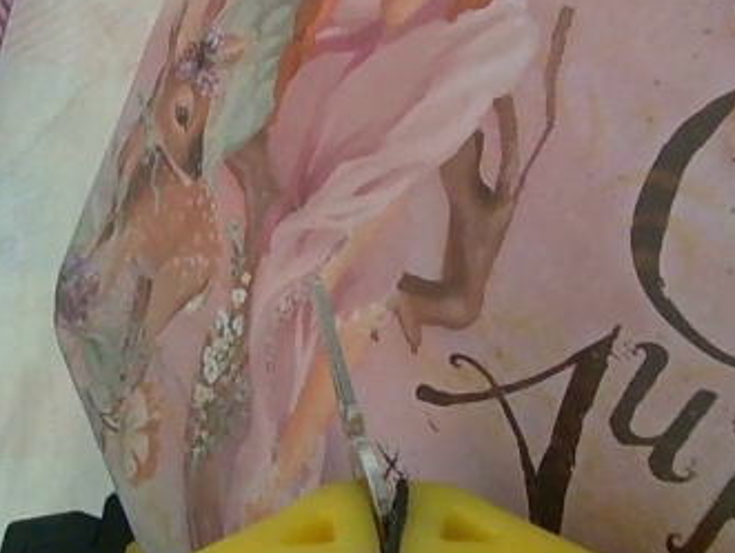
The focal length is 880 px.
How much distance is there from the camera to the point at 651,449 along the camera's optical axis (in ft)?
0.276

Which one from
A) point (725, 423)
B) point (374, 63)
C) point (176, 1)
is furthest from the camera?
point (176, 1)

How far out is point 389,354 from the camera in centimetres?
11.5

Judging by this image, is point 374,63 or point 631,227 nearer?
point 631,227

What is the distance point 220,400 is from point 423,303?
0.163 feet

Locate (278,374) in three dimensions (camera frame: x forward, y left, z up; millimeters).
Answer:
(134, 13, -15)

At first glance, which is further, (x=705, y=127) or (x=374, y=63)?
(x=374, y=63)

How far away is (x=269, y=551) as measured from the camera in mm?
78

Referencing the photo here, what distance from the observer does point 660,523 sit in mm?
83

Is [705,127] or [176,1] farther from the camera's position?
[176,1]

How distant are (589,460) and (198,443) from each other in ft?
0.259

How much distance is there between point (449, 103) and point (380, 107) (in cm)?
1.4

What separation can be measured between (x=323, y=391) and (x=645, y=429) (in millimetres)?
52

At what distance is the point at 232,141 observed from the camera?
0.491 ft

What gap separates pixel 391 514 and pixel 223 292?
0.072m

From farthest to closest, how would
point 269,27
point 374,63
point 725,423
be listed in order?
point 269,27
point 374,63
point 725,423

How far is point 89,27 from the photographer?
0.456 m

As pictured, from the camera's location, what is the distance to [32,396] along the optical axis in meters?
0.455

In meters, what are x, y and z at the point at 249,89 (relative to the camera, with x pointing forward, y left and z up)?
(0.146, 0.020, 0.032)

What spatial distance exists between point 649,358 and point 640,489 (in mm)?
12

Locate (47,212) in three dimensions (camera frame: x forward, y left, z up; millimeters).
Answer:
(471, 173, 35)

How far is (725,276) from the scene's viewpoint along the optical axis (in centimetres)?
7.9

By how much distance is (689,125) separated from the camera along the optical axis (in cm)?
8.3
